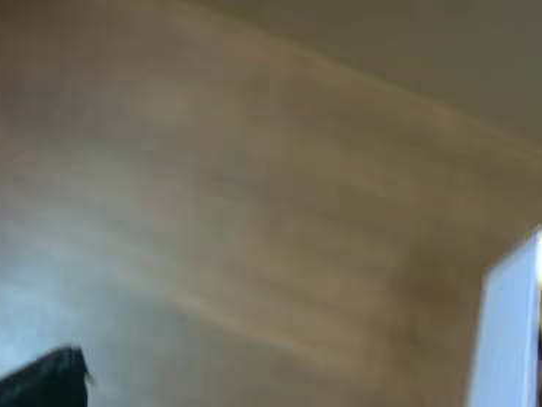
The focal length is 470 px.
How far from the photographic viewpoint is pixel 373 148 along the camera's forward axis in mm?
531

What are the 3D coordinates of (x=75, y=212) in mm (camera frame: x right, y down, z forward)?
(-168, 8, 427)

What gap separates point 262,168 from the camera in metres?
0.488

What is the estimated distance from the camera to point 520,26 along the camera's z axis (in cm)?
48.4

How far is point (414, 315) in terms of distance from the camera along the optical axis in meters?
0.417

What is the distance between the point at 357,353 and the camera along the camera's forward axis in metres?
0.389

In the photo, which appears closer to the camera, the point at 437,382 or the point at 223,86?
the point at 437,382

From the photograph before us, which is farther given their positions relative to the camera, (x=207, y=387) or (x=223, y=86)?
(x=223, y=86)

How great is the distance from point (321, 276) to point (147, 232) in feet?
0.518

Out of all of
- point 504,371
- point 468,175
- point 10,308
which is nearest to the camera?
point 504,371

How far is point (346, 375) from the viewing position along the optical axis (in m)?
0.378

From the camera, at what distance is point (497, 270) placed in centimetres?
43.3

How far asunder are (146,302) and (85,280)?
2.03 inches

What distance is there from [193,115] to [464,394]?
0.376 m

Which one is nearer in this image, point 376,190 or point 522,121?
point 376,190

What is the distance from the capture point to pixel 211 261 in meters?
0.419

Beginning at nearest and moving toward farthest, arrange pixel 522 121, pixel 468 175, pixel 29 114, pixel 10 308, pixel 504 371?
pixel 504 371
pixel 10 308
pixel 29 114
pixel 468 175
pixel 522 121

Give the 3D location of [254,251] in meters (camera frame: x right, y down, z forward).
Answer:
(-0.014, 0.043, 0.431)

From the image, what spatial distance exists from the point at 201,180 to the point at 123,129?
9.8 centimetres

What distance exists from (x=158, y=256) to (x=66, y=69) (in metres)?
0.247

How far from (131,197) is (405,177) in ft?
0.933

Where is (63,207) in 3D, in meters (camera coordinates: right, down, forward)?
(-0.178, 0.004, 0.428)

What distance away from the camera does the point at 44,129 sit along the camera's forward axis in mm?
473
